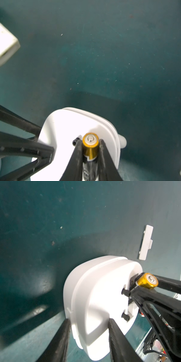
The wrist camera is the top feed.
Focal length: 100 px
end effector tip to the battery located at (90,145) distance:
2.3 cm
